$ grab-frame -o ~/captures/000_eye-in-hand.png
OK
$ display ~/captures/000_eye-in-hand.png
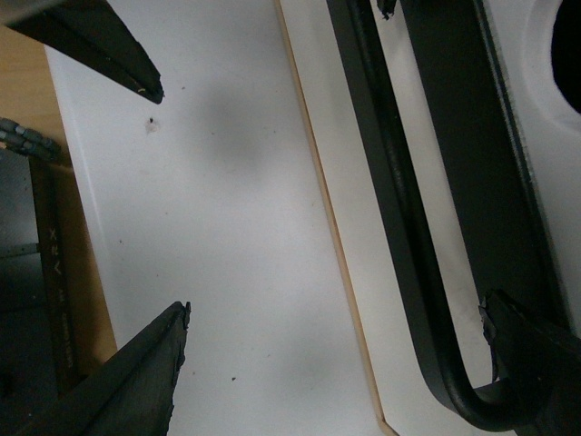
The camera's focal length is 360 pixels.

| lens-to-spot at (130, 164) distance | 254 mm |
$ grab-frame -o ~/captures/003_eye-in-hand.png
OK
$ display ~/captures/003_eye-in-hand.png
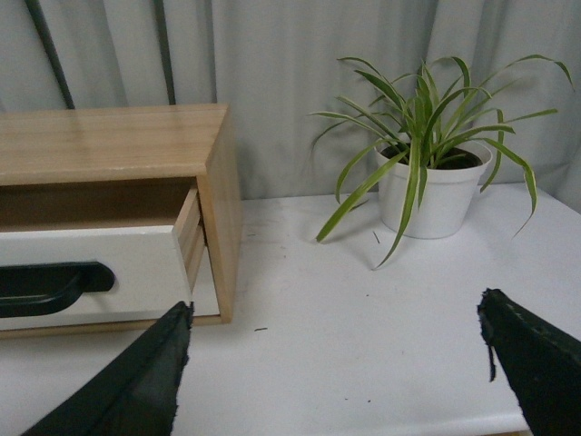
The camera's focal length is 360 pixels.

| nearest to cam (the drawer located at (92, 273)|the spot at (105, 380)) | The spot at (105, 380) |
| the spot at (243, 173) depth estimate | 703 mm |
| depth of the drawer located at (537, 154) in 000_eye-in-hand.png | 90 mm |
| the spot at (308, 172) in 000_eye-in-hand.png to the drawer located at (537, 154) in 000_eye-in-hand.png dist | 198 mm |
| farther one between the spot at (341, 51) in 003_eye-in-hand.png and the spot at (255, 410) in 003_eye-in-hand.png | The spot at (341, 51) in 003_eye-in-hand.png |
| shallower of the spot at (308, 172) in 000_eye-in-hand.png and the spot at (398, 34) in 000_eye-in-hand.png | The spot at (398, 34) in 000_eye-in-hand.png |
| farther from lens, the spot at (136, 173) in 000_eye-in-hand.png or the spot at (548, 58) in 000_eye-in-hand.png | The spot at (136, 173) in 000_eye-in-hand.png |
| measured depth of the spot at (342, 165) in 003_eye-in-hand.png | 716 mm |
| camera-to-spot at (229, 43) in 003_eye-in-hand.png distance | 570 mm |
